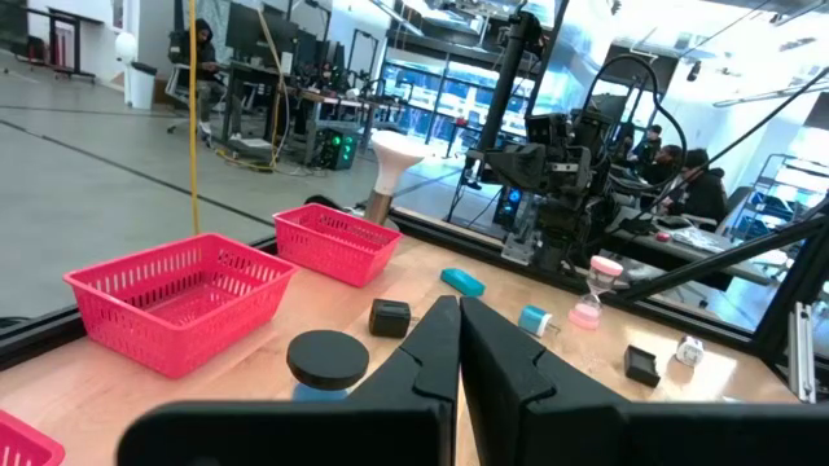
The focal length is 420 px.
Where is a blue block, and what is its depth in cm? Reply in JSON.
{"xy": [456, 277], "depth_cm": 61.4}
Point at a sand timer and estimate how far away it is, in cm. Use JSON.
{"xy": [605, 269], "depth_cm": 57.8}
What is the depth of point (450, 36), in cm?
415.7
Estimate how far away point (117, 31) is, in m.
5.03
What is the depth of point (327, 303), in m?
0.48
